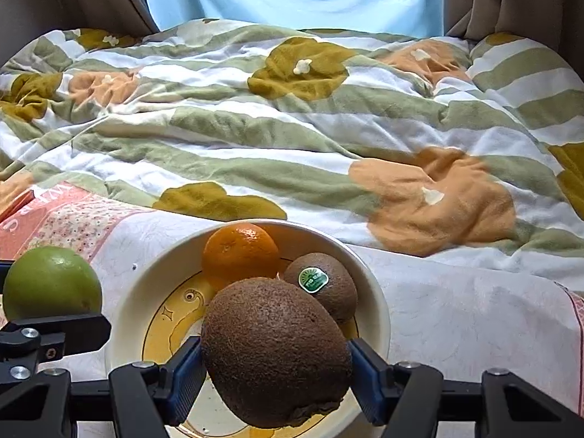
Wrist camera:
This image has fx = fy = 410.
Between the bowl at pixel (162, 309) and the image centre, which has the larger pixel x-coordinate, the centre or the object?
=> the centre
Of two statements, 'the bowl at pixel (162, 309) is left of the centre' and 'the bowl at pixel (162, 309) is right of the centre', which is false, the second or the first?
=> the second
